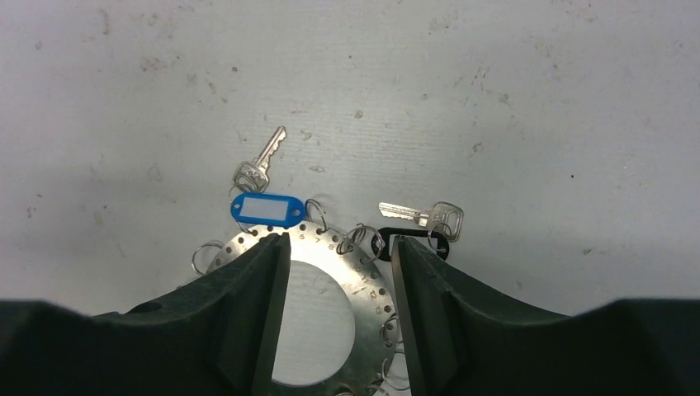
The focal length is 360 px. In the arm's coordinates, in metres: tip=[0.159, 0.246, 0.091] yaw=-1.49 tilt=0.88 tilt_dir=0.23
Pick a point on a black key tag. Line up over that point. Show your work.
Black key tag: pixel (436, 237)
Spot straight below the gripper: (365, 225)
Gap right in the picture ≈ 0.045 m
Gap up in the picture ≈ -0.008 m
Picture right, in the arm's axes = (cos(yaw), sin(yaw)) = (cos(-1.49), sin(-1.49)) = (0.081, -0.997)
Picture up, in the arm's axes = (-sin(yaw), cos(yaw)) = (0.997, 0.081)
Move = gap right * picture right + gap up * picture up = 0.045 * (0.081, -0.997) + (-0.008) * (0.997, 0.081) = (-0.004, -0.046) m
Goal = tip + move = (0.159, 0.246) + (-0.004, -0.046) = (0.155, 0.200) m
Distance to move = sqrt((-0.004)^2 + (-0.046)^2) = 0.046 m
Lined up already (within 0.02 m)? 0.046 >= 0.02, so no
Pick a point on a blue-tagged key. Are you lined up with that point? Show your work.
Blue-tagged key: pixel (258, 208)
Spot straight below the gripper: (365, 225)
Gap right in the picture ≈ -0.070 m
Gap up in the picture ≈ 0.010 m
Picture right, in the arm's axes = (cos(yaw), sin(yaw)) = (cos(-1.49), sin(-1.49)) = (0.081, -0.997)
Picture up, in the arm's axes = (-sin(yaw), cos(yaw)) = (0.997, 0.081)
Move = gap right * picture right + gap up * picture up = -0.070 * (0.081, -0.997) + 0.010 * (0.997, 0.081) = (0.004, 0.071) m
Goal = tip + move = (0.159, 0.246) + (0.004, 0.071) = (0.163, 0.317) m
Distance to move = sqrt(0.004^2 + 0.071^2) = 0.071 m
Lined up (within 0.02 m)? 0.071 >= 0.02, so no
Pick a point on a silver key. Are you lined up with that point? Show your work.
Silver key: pixel (251, 172)
Spot straight below the gripper: (365, 225)
Gap right in the picture ≈ -0.079 m
Gap up in the picture ≈ 0.035 m
Picture right, in the arm's axes = (cos(yaw), sin(yaw)) = (cos(-1.49), sin(-1.49)) = (0.081, -0.997)
Picture up, in the arm's axes = (-sin(yaw), cos(yaw)) = (0.997, 0.081)
Move = gap right * picture right + gap up * picture up = -0.079 * (0.081, -0.997) + 0.035 * (0.997, 0.081) = (0.028, 0.082) m
Goal = tip + move = (0.159, 0.246) + (0.028, 0.082) = (0.187, 0.328) m
Distance to move = sqrt(0.028^2 + 0.082^2) = 0.087 m
Lined up (within 0.02 m)? 0.087 >= 0.02, so no
